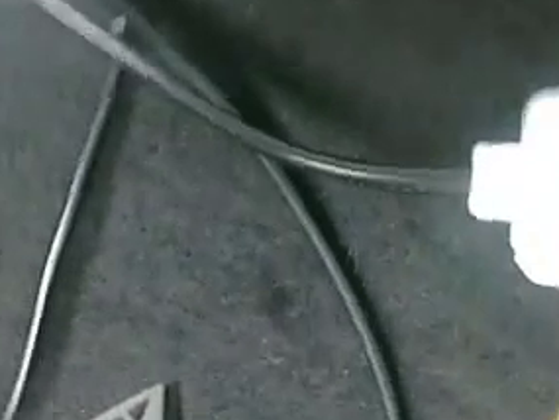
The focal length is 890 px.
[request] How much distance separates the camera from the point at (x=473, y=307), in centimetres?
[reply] I'd say 16.2 centimetres.
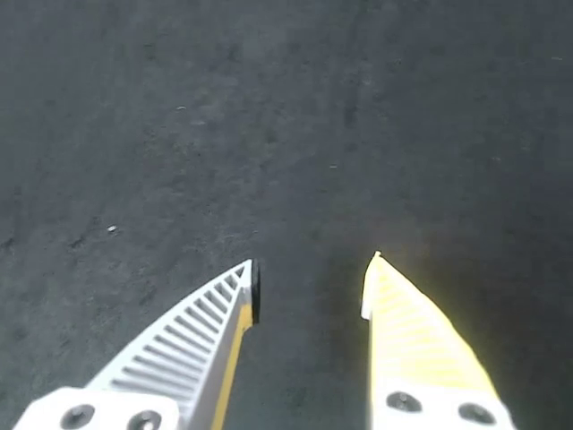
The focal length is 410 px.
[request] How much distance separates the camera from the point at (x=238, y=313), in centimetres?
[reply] I'd say 11.0 centimetres.
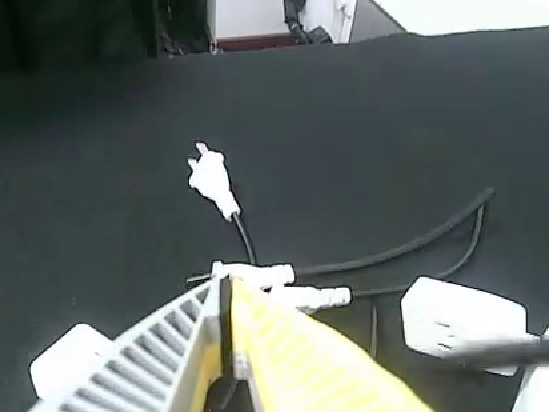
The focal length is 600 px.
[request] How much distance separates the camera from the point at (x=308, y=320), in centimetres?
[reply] I'd say 10.9 centimetres.
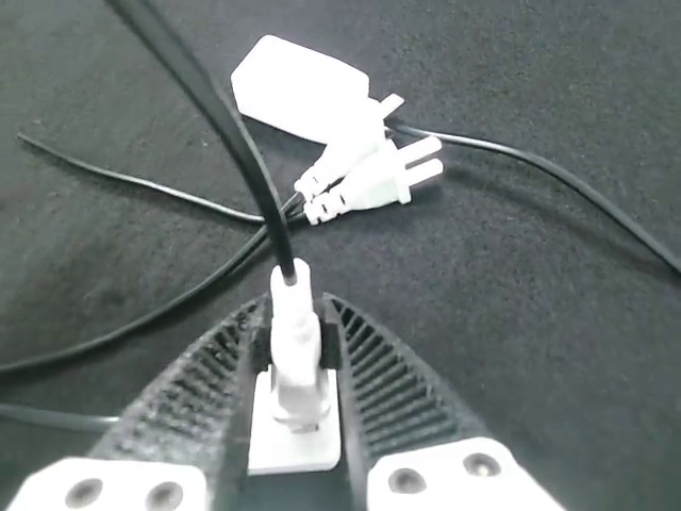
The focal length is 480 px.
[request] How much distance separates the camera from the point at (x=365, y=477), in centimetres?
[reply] I'd say 7.9 centimetres.
